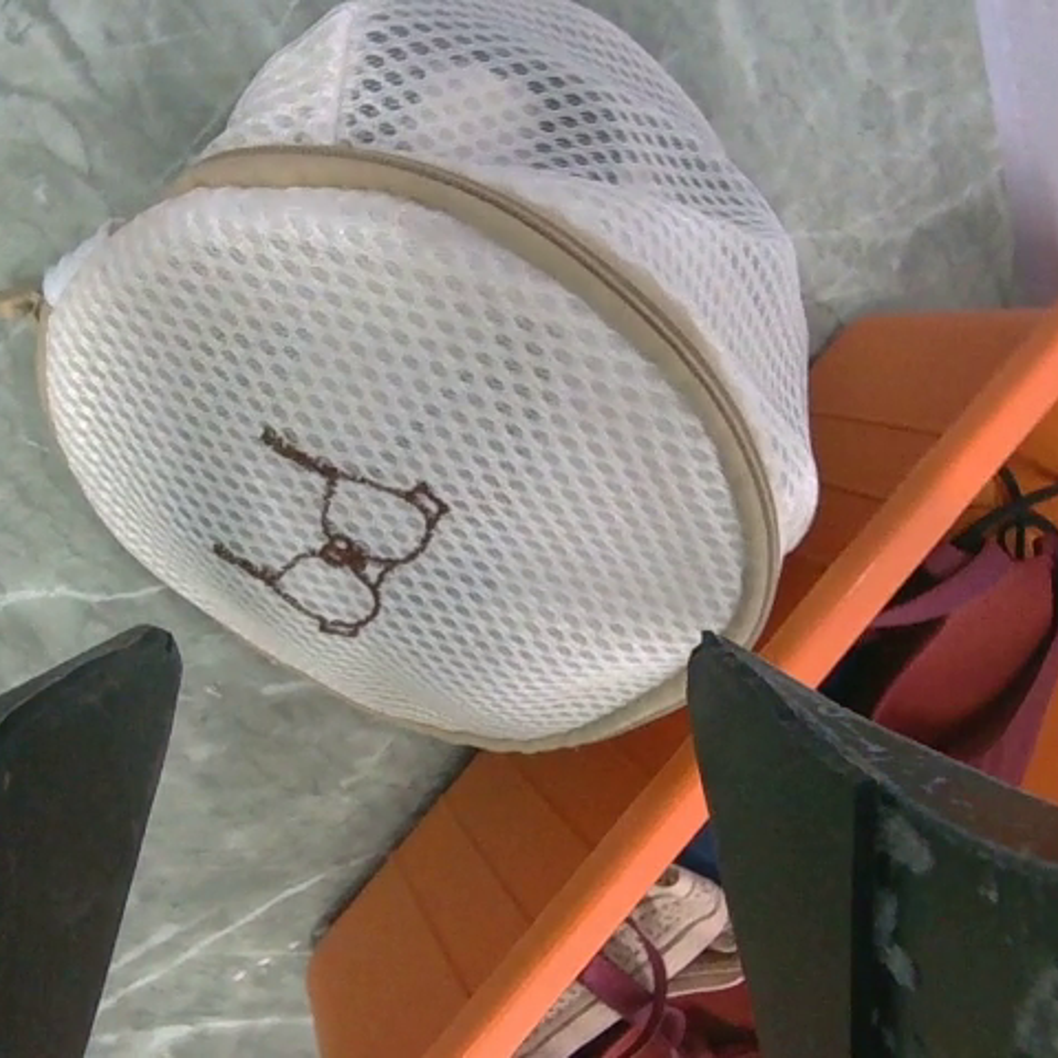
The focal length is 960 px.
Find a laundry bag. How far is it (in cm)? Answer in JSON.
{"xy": [426, 351], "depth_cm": 16.0}
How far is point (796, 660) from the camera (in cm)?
23.5
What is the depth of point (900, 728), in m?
0.313
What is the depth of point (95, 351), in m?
0.185
